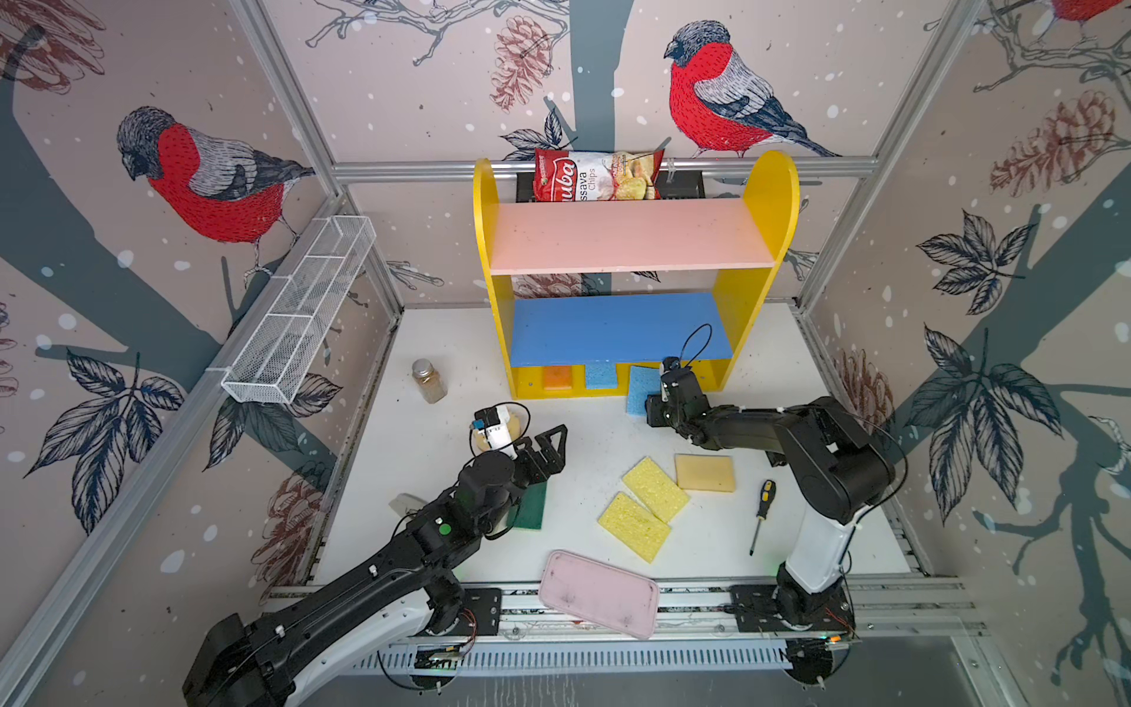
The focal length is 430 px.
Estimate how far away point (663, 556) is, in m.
0.81
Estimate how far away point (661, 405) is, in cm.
90.6
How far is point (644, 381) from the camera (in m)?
1.03
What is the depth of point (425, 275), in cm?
119.9
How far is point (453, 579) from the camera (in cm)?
67.4
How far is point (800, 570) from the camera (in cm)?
63.7
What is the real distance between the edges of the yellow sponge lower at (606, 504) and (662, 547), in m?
0.13
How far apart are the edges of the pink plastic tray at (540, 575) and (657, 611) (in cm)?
20.9
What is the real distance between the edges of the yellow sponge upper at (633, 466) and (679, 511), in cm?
12.3
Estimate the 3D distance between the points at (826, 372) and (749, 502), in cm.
45.6
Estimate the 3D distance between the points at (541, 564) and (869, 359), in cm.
87.2
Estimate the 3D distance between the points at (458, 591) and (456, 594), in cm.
0.4
